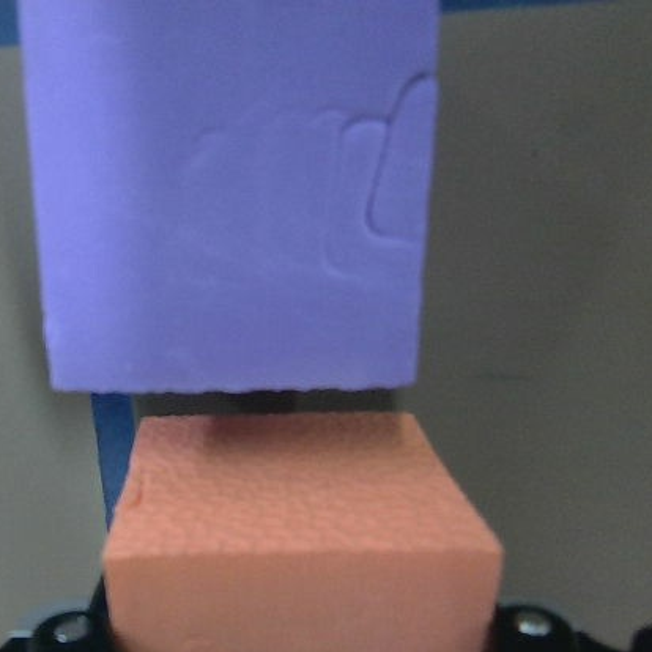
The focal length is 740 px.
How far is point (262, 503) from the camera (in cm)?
11.9
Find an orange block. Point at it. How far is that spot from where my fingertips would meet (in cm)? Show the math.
Where the fingertips would meet: at (281, 554), depth ≈ 15.9 cm
Orange block: at (296, 591), depth ≈ 10.8 cm
Ahead = object depth − fingertip depth = 10.8 − 15.9 = -5.1 cm
Right of the fingertips ≈ -0.1 cm
Down from the fingertips ≈ -0.7 cm
Straight-line distance = √(ahead² + right² + down²) = √((-5.1)² + (-0.1)² + (-0.7)²) = 5.1 cm
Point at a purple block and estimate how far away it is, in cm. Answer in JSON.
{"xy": [232, 191], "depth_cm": 10.6}
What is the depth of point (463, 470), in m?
0.183
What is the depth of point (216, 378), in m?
0.114
